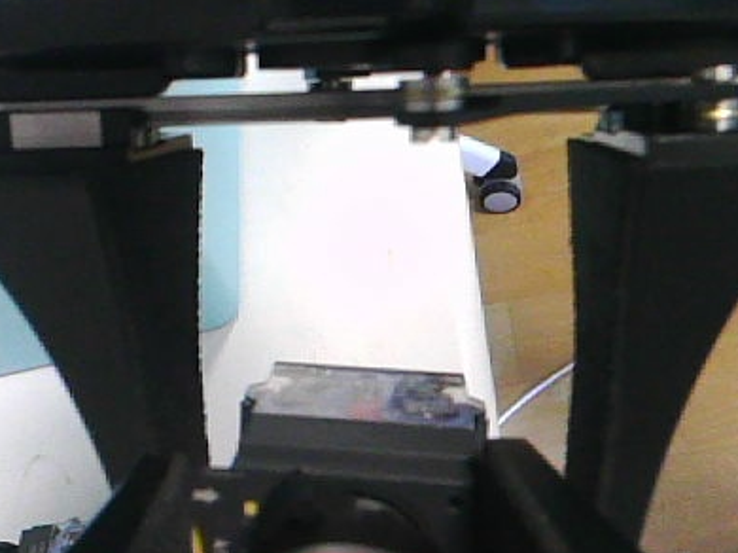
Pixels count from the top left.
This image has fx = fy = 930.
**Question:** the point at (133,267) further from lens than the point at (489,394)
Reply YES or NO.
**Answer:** NO

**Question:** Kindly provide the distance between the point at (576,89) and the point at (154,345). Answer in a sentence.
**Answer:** I get 70 mm.

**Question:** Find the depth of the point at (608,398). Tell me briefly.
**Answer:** Maybe 129 mm.

